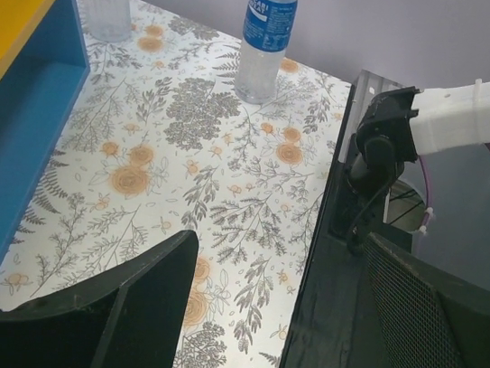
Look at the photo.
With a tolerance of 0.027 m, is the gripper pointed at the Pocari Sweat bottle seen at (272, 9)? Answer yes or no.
No

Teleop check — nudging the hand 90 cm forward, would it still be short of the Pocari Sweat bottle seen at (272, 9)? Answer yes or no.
No

